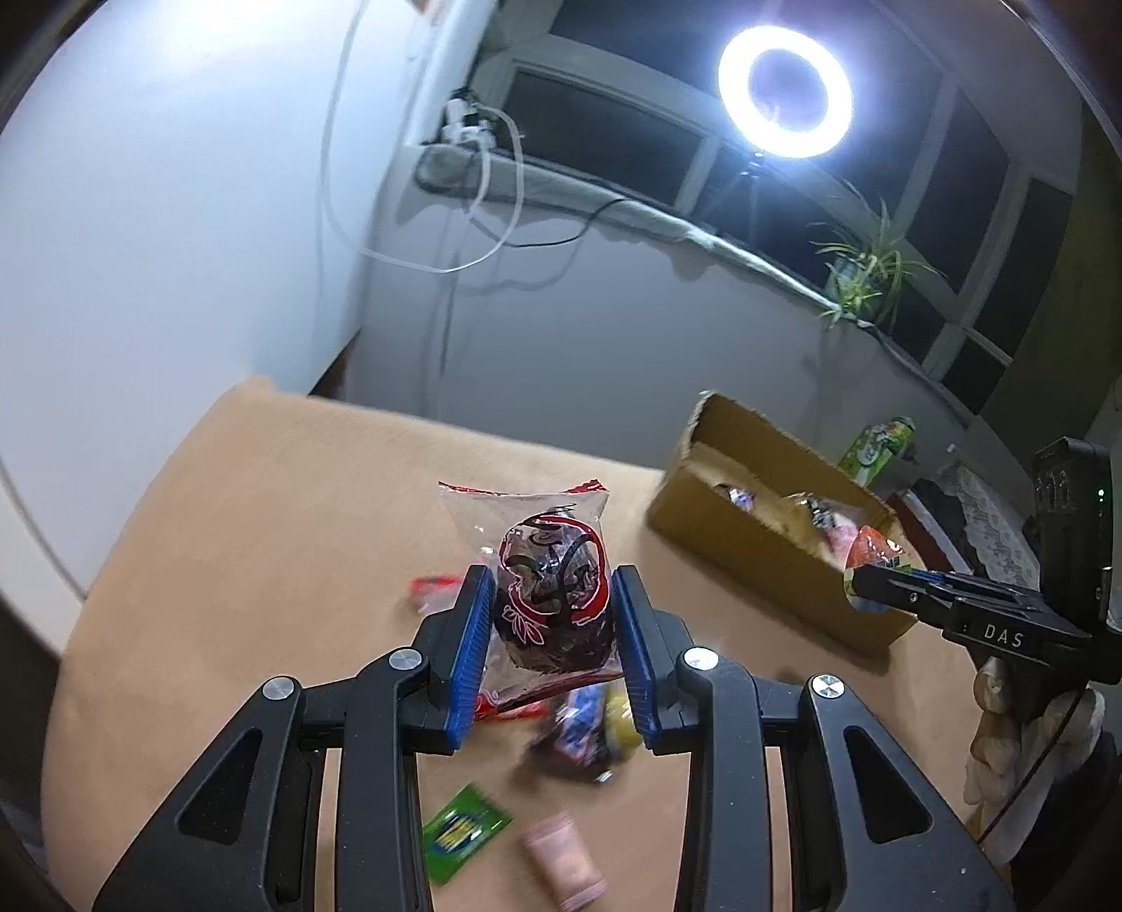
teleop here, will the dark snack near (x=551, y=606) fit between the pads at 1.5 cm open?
No.
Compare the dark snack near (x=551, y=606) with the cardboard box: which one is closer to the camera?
The dark snack.
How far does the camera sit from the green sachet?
Around 13.2 cm.
